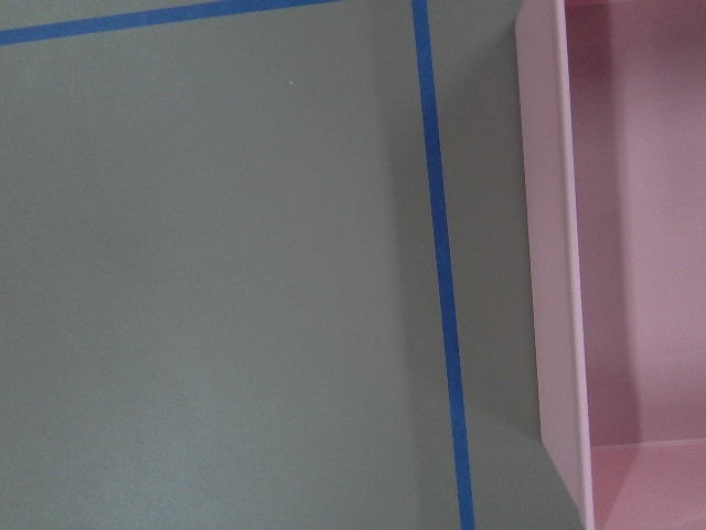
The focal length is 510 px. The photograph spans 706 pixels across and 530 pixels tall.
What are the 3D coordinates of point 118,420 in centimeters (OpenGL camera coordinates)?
(-17.0, -11.0, -37.0)

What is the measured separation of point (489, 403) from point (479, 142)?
0.589ft

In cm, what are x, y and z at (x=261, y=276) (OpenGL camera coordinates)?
(-6.4, -0.6, -35.9)

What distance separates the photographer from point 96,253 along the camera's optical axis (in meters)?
0.36

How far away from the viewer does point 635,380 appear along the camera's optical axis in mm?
351

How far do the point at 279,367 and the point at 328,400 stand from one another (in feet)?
0.14

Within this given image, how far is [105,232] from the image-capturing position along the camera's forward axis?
0.36 meters

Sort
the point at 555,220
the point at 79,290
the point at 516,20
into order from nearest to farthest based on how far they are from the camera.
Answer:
1. the point at 555,220
2. the point at 516,20
3. the point at 79,290

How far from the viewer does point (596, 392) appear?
353mm

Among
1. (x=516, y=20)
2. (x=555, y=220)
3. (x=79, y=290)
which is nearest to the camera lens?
(x=555, y=220)

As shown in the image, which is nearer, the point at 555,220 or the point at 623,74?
the point at 555,220

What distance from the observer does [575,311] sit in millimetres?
255

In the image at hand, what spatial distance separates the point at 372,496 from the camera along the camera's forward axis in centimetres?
36.7

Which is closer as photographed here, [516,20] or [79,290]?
[516,20]

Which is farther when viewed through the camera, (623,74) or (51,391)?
(51,391)

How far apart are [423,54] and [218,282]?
0.683 ft

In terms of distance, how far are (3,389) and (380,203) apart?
0.30 meters

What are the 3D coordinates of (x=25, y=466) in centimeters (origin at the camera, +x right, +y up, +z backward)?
(-24.1, -14.6, -37.6)

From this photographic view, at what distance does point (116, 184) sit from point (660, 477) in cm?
40.8

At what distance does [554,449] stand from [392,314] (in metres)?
0.13

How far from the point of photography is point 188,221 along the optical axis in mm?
358

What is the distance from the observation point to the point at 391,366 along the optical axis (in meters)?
0.36

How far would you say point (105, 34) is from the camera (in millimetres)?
350
